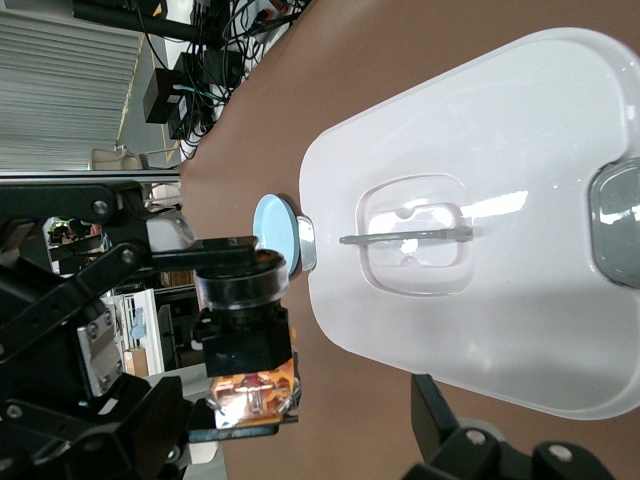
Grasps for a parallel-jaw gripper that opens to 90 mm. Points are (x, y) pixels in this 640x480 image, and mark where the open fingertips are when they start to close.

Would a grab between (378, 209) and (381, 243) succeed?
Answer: No

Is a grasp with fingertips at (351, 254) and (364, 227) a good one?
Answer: Yes

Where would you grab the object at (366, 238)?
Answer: [[360, 222], [365, 254]]

